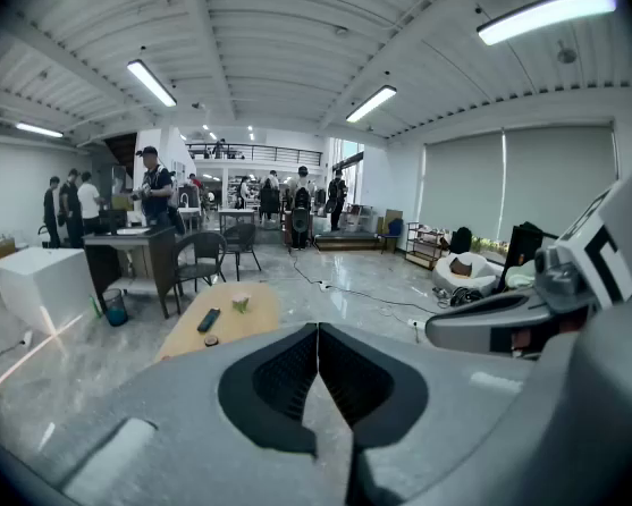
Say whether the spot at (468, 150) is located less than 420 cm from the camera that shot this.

yes

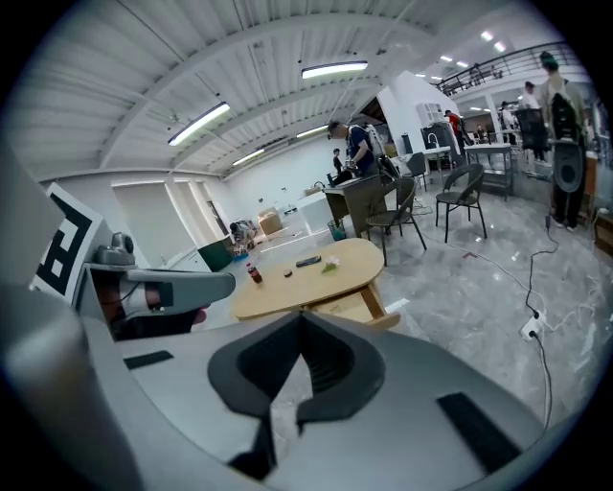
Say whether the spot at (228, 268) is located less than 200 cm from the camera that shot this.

no

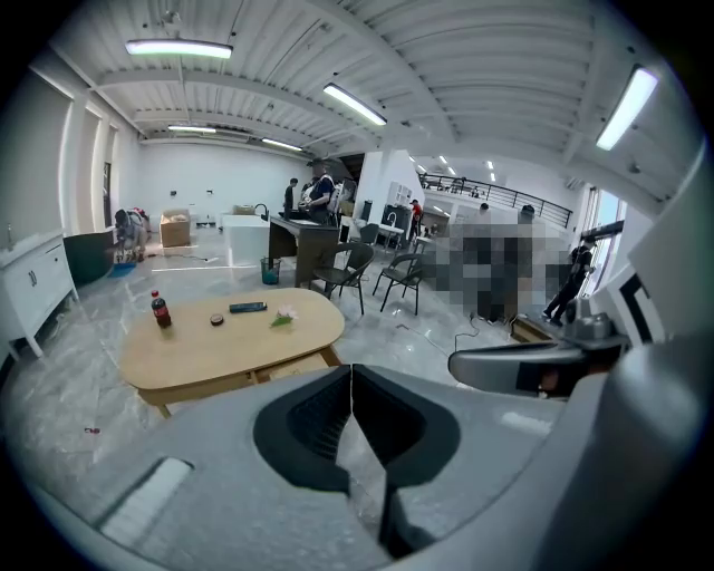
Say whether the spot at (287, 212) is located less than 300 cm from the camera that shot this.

yes

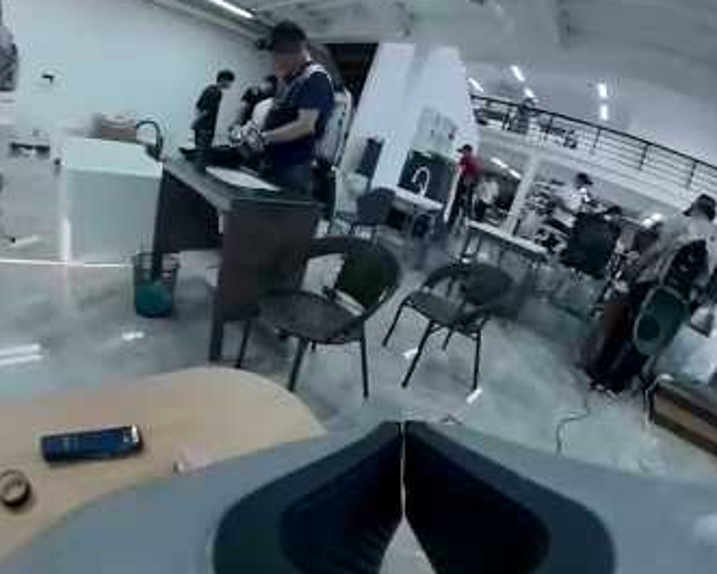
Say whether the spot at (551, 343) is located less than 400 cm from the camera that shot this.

yes

